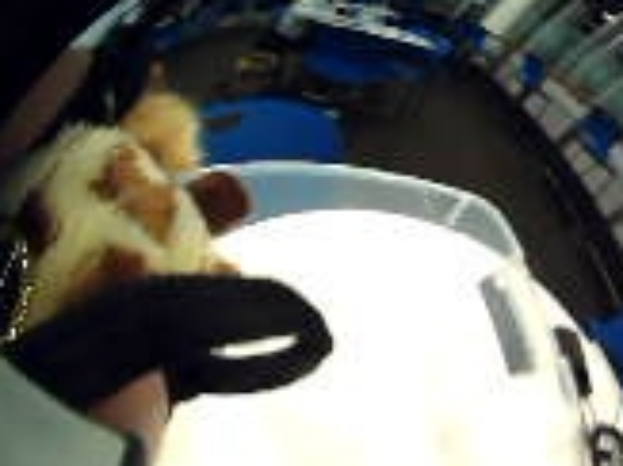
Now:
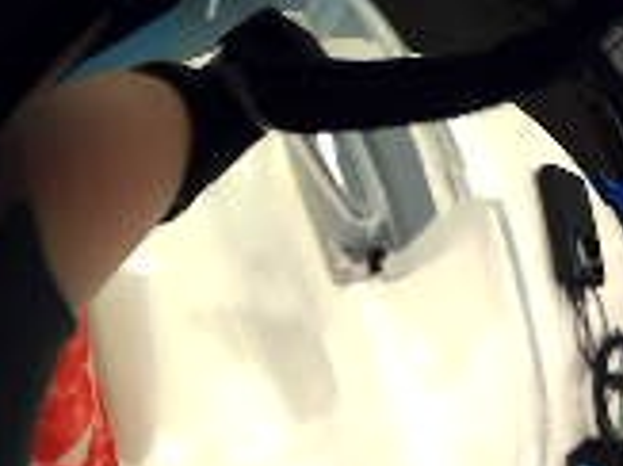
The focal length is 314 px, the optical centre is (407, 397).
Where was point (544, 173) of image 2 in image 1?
[547, 325]
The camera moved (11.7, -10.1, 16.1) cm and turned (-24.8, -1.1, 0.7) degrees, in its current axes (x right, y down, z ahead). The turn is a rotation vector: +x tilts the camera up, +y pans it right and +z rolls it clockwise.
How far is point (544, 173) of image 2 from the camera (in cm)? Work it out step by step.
Same point in image 1: (547, 325)
Lens distortion: too large to triangulate
Estimated depth: about 27.6 cm
